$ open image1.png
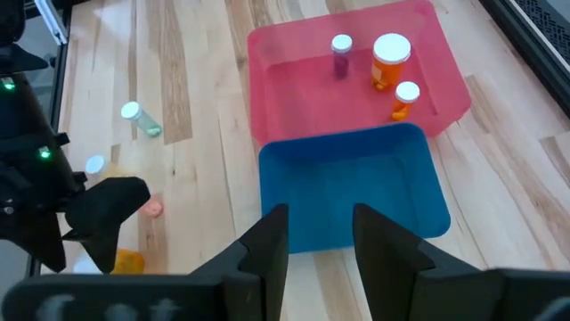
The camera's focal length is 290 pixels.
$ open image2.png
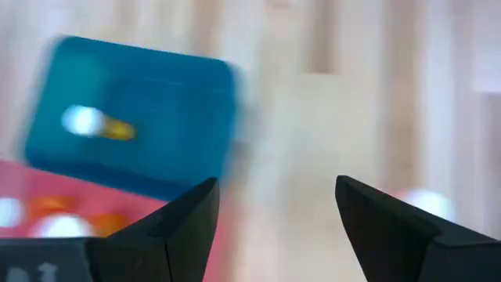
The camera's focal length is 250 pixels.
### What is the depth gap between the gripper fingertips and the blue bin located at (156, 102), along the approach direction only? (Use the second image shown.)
7.5 inches.

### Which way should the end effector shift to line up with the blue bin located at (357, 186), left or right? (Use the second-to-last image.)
Right.

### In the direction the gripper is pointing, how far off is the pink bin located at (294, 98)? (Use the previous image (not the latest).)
14.2 inches.

